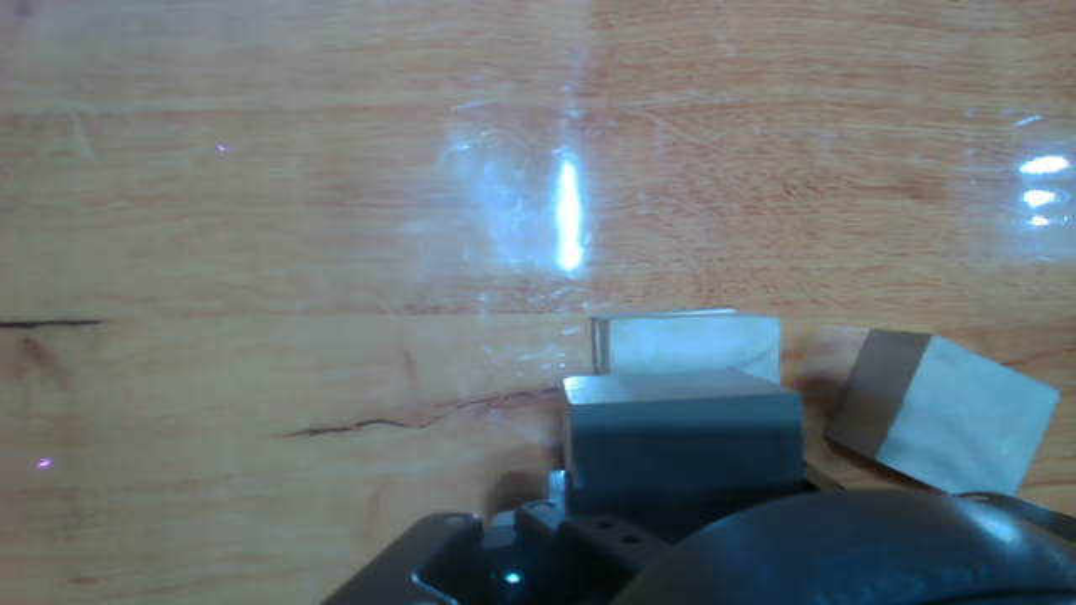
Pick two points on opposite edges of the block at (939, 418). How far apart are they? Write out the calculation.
Real size: about 5.6 cm
Opposite edges: (913, 476), (969, 352)
Size in pixels = sqrt((969 - 913)^2 + (476 - 352)^2) = 136 px
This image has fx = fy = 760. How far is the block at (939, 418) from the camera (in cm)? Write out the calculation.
Depth = focal length * real size / size in pixels = 760 * 5.6 / 136 = 31.3 cm
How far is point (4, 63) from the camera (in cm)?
37.4
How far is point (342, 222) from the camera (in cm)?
37.4
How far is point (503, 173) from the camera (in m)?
0.374
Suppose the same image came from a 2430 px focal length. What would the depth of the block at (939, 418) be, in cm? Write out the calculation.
Depth = focal length * real size / size in pixels = 2430 * 5.6 / 136 = 100.1 cm
